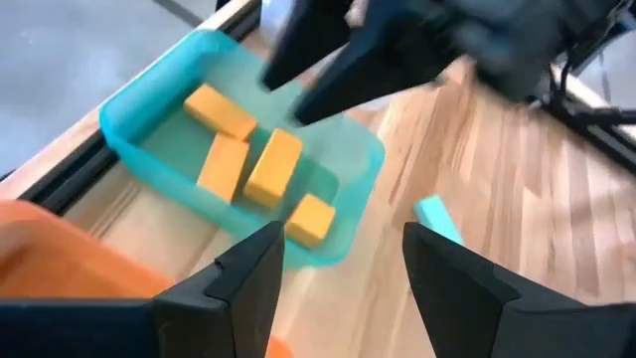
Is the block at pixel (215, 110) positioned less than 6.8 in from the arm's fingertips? no
